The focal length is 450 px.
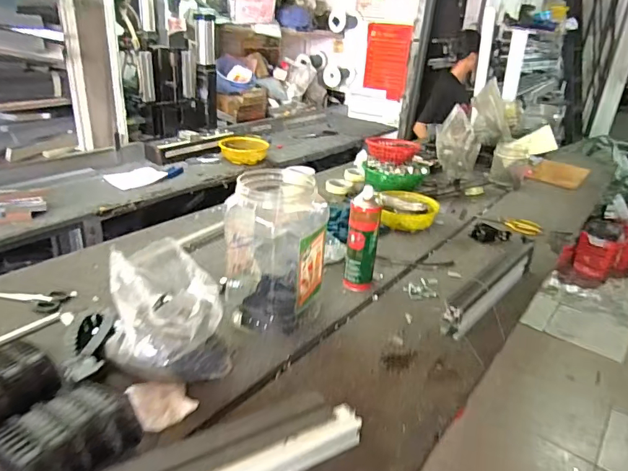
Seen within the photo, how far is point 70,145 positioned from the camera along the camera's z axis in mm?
2100

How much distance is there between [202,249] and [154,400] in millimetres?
530

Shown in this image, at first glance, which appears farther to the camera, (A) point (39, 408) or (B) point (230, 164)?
(B) point (230, 164)

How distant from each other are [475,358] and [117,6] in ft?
6.991

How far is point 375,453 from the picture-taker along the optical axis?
25.23 inches

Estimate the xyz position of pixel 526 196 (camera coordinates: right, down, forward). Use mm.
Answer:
(811, -150, 1712)

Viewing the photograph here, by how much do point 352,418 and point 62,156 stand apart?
1.980 meters

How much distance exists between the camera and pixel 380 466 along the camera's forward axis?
2.045ft

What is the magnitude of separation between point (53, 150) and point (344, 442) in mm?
2001

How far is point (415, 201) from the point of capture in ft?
4.767

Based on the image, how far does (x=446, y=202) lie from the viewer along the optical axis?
163.6 centimetres

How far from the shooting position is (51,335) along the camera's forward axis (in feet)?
2.718

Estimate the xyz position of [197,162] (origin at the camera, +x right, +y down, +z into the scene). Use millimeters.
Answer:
(-610, -386, 2352)

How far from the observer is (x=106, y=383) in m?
0.729

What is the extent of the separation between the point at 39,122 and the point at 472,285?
1.973 m

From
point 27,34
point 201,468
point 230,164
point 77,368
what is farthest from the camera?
point 230,164

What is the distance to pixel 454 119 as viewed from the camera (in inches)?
79.49

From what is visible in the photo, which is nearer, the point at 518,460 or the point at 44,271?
the point at 44,271

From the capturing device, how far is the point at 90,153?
2.180 metres

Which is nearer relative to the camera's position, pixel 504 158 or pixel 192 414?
pixel 192 414

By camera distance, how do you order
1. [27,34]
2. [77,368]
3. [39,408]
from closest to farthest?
[39,408], [77,368], [27,34]

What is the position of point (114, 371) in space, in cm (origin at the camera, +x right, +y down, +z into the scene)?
(-32.7, 22.3, 73.3)

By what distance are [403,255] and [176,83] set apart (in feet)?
5.912
